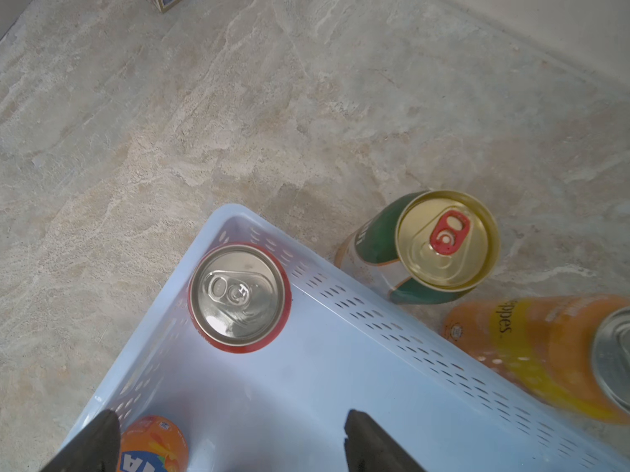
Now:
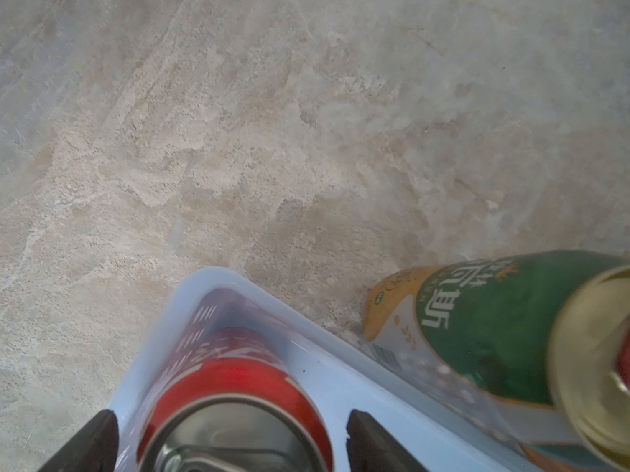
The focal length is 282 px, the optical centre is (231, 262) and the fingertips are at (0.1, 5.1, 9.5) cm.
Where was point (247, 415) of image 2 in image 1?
[246, 257]
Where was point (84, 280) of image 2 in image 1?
[144, 234]
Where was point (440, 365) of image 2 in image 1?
[361, 263]
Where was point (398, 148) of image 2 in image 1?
[365, 150]
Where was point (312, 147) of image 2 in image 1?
[304, 149]
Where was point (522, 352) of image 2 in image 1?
[386, 238]
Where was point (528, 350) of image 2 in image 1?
[388, 236]
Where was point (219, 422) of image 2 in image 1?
[232, 259]
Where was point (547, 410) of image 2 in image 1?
[397, 262]
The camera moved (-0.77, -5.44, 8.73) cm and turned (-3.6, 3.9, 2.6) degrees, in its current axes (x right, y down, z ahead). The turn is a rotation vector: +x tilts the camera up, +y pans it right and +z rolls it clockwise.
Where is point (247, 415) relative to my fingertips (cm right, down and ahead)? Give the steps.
In image 1: (246, 257)
Lens distortion: small
Without the rotation = (246, 257) rotated by (3.6, -3.9, -2.6) degrees = (226, 239)
Disparity in y = 239 − 415 = -176 px
Pixels from centre = 239 − 262 = -23 px
Depth = (focal length × move down − pixels from centre × move ahead) ÷ disparity = (282 × (-5.44) − (-23) × 8.73) ÷ (-176) = (-1534.08 − (-200.79)) ÷ (-176) = -1333.29 ÷ (-176) = 7.6 cm
Right of the camera ≈ 0.4 cm
Down from the camera ≈ 3.8 cm
Offset = (right, down, depth) − fingertips = (0.4, 3.8, 7.6) − (0.1, 5.1, 9.5) = (0.3, -1.3, -1.9) cm
Between the fingers? no
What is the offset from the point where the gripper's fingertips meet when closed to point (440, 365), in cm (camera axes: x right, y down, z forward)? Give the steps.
In image 1: (361, 263)
Lens distortion: small
Without the rotation = (361, 263) rotated by (3.6, -3.9, -2.6) degrees = (338, 240)
Disparity in y = 240 − 365 = -125 px
Pixels from centre = 240 − 262 = -22 px
Depth = (focal length × move down − pixels from centre × move ahead) ÷ disparity = (282 × (-5.44) − (-22) × 8.73) ÷ (-125) = (-1534.08 − (-192.06)) ÷ (-125) = -1342.02 ÷ (-125) = 10.7 cm
Right of the camera ≈ 8.0 cm
Down from the camera ≈ 3.6 cm
Offset = (right, down, depth) − fingertips = (8.0, 3.6, 10.7) − (0.1, 5.1, 9.5) = (7.9, -1.5, 1.2) cm
Between the fingers? no
